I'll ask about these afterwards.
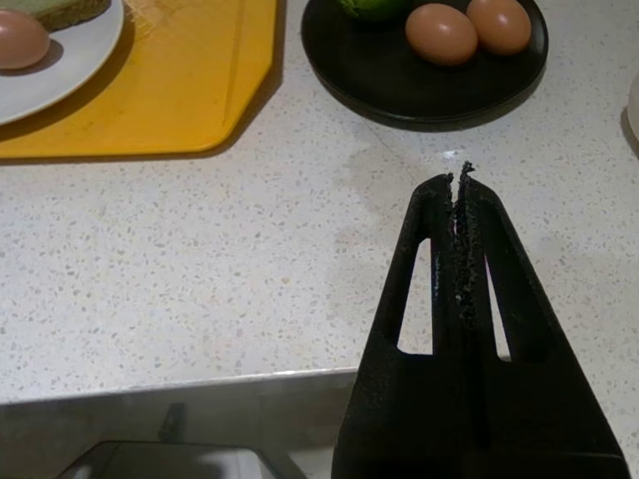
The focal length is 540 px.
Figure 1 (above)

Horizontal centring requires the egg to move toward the left.
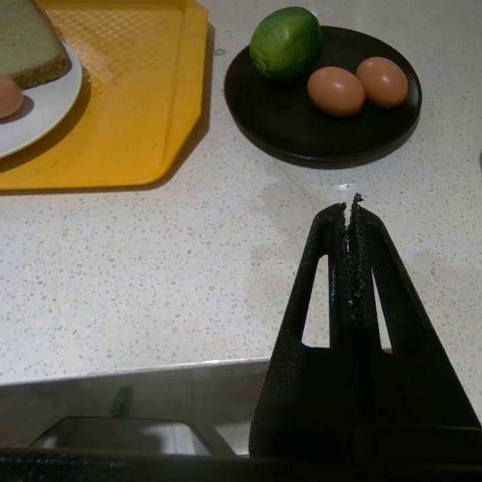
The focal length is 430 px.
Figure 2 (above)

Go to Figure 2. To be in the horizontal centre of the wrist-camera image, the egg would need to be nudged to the left.
